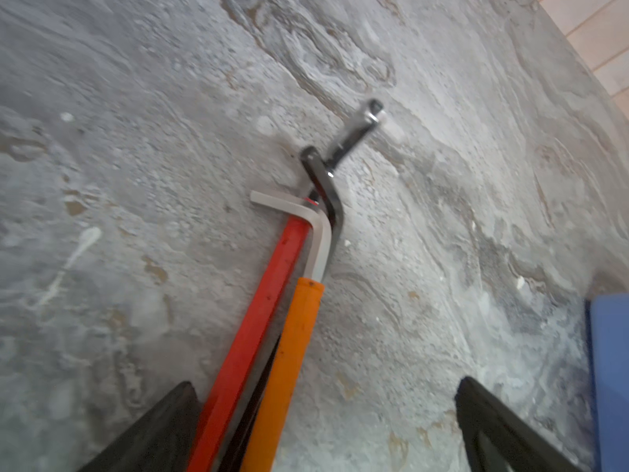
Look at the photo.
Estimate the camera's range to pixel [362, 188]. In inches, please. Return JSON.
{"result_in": 6.2}

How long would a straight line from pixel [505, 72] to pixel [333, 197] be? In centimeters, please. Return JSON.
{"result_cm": 26.5}

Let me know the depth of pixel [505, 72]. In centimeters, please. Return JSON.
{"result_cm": 26.4}

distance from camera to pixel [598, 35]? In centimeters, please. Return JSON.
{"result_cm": 37.0}

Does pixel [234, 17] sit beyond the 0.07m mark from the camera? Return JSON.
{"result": true}

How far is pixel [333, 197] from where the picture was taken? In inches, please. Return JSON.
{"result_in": 5.2}

